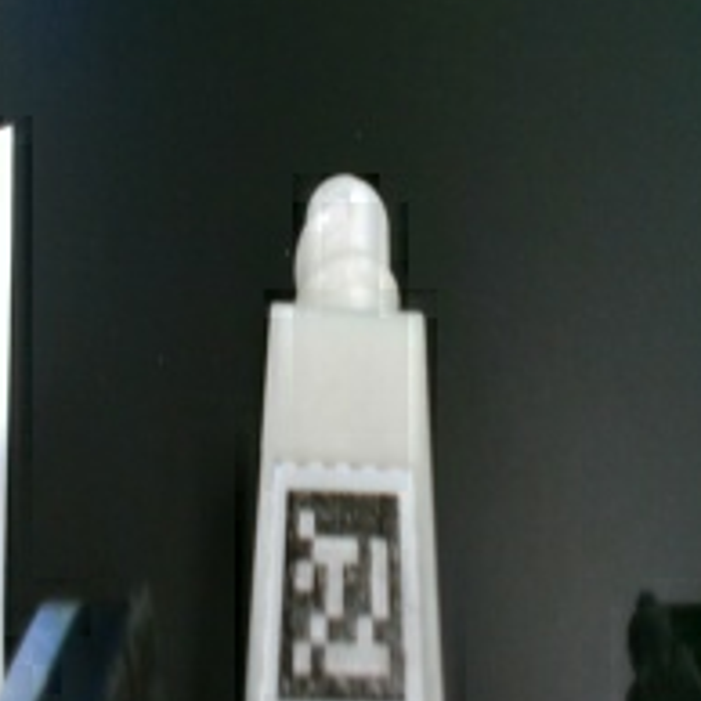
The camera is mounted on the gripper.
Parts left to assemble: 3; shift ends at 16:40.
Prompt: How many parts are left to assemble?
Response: There are 3 parts left to assemble.

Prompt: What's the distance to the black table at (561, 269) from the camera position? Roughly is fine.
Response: About 6 inches from the camera.

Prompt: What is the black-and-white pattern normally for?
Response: It is a marker that helps a camera identify and track the part.

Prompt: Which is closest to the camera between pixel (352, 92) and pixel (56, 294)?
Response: Going with pixel (56, 294).

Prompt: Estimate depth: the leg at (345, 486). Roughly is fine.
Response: Around 4 inches.

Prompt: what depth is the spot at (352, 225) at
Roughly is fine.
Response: Estimated at 5 inches.

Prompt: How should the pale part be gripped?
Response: By its flat sides, gently.

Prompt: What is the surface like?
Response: It is a plain, dark surface.

